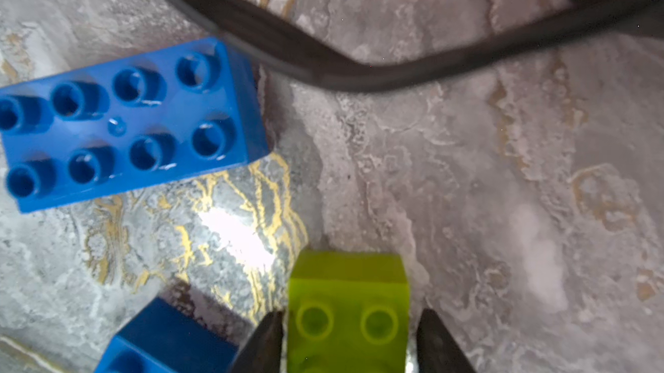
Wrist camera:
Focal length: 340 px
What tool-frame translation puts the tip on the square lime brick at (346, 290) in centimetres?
Travel 0.0 cm left, 1.8 cm up and 0.3 cm back.
